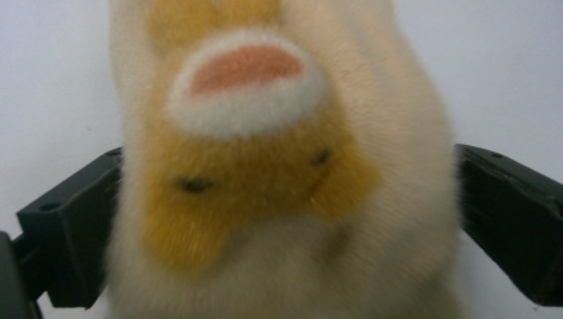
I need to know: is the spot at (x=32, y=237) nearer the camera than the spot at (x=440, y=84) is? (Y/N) Y
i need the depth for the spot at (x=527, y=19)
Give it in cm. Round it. 12 cm
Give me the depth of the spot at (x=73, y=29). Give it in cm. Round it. 11 cm
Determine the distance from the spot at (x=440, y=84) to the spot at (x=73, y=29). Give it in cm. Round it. 15 cm
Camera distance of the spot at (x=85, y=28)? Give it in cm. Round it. 12 cm
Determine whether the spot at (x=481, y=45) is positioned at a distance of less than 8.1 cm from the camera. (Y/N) N
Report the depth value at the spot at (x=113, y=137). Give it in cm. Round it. 10 cm
